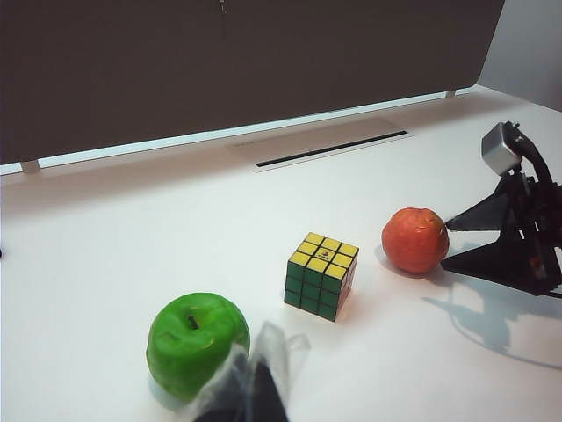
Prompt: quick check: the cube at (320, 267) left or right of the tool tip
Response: right

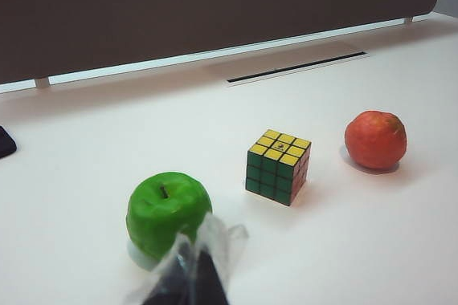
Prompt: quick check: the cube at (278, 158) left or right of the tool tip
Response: right

